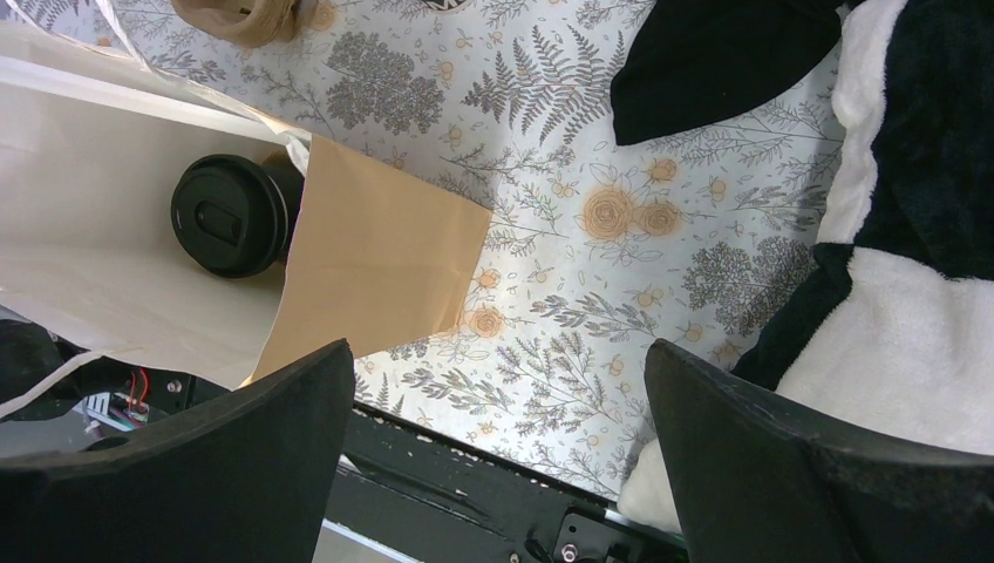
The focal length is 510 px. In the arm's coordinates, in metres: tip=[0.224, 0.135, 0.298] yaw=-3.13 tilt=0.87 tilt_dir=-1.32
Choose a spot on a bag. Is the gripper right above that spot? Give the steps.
Bag: at (111, 123)
Where the gripper would land: (594, 295)
Gap right in the picture ≈ -0.281 m
Gap up in the picture ≈ 0.115 m
Picture right, in the arm's axes = (cos(yaw), sin(yaw)) = (cos(-3.13), sin(-3.13)) = (-1.000, -0.012)
Picture up, in the arm's axes = (-sin(yaw), cos(yaw)) = (0.012, -1.000)
Move = gap right × picture right + gap up × picture up = -0.281 × (-1.000, -0.012) + 0.115 × (0.012, -1.000) = (0.282, -0.112) m
New position = tip + move = (0.224, 0.135) + (0.282, -0.112) = (0.506, 0.023) m
Distance to move = √(0.282² + (-0.112)²) = 0.303 m
Lined up (within 0.02 m)? 0.303 ≥ 0.02, so no
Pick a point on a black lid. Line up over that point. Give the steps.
Black lid: at (229, 214)
Where the gripper would land: (594, 295)
Gap right in the picture ≈ -0.236 m
Gap up in the picture ≈ 0.063 m
Picture right, in the arm's axes = (cos(yaw), sin(yaw)) = (cos(-3.13), sin(-3.13)) = (-1.000, -0.012)
Picture up, in the arm's axes = (-sin(yaw), cos(yaw)) = (0.012, -1.000)
Move = gap right × picture right + gap up × picture up = -0.236 × (-1.000, -0.012) + 0.063 × (0.012, -1.000) = (0.237, -0.060) m
New position = tip + move = (0.224, 0.135) + (0.237, -0.060) = (0.461, 0.075) m
Distance to move = √(0.237² + (-0.060)²) = 0.244 m
Already lined up (within 0.02 m)? 0.244 ≥ 0.02, so no
